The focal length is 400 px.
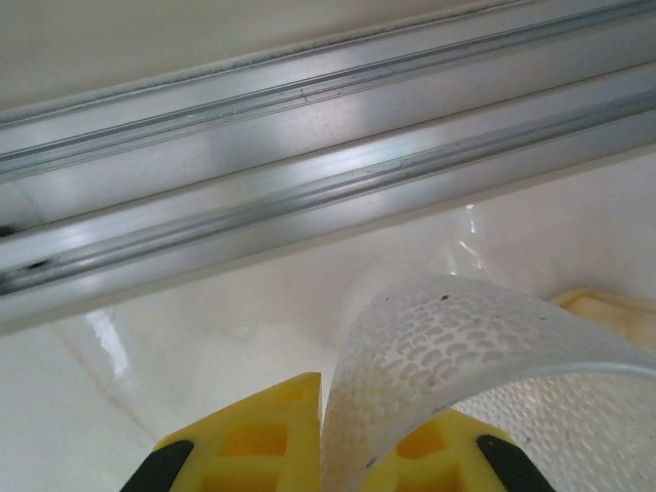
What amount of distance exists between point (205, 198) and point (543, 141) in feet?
0.434

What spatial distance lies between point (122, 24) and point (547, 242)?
0.596 feet

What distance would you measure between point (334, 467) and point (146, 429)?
105 mm

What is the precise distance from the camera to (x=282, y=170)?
147 millimetres

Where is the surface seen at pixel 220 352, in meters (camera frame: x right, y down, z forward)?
(-0.037, 0.036, 0.138)

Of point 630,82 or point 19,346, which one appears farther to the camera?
point 630,82

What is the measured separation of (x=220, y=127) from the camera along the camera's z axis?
161 mm

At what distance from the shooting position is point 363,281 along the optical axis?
0.142 metres

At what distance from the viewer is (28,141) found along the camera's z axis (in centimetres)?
14.9

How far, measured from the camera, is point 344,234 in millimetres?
140

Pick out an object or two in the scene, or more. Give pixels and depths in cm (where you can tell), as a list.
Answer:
- aluminium rail [308,154]
- pale peach cup [607,303]: 16.4 cm
- clear textured cup [482,338]

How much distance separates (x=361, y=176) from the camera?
0.151 meters

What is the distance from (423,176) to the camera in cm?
15.3

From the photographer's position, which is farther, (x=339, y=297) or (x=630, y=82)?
(x=630, y=82)

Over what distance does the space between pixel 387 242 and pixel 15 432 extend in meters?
0.138

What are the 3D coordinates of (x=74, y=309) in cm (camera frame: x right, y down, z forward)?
(-8.2, 2.0, 12.8)

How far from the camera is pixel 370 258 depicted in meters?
0.141
